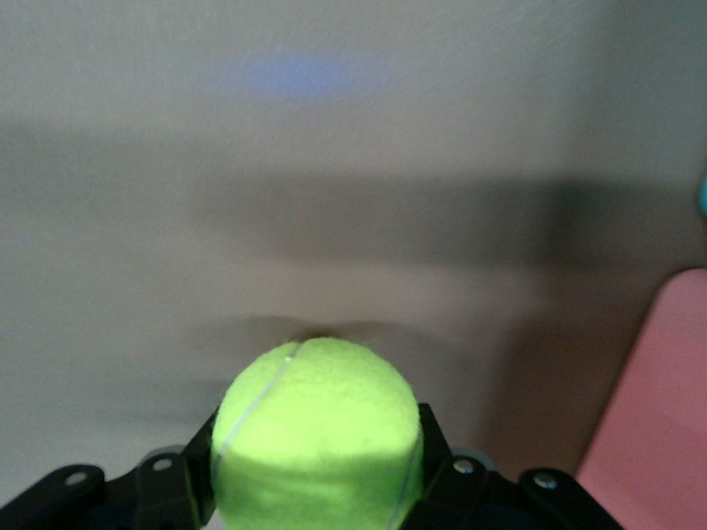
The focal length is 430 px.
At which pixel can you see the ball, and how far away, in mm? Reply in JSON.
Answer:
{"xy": [319, 438], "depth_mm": 108}

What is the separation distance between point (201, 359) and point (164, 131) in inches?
3.18

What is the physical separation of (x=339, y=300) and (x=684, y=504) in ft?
0.425

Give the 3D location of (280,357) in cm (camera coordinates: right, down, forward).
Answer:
(-2.3, 2.7, 12.8)

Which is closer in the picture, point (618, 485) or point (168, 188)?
point (168, 188)

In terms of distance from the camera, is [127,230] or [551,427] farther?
[551,427]

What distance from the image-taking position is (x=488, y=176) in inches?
5.40

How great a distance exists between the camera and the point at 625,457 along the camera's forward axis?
0.164m

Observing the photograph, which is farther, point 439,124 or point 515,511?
point 439,124

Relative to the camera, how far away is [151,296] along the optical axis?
0.481 feet

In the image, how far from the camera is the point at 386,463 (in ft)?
0.364

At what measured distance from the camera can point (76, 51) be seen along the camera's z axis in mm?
117

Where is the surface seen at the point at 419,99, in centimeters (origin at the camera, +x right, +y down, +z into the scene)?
(1.9, -5.0, 12.7)

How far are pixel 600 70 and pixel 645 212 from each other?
51mm

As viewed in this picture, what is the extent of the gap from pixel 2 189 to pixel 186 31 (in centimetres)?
7.5

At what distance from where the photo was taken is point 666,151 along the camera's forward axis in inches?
5.40

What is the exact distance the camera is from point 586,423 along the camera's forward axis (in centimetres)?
18.1

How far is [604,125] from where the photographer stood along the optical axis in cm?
13.3
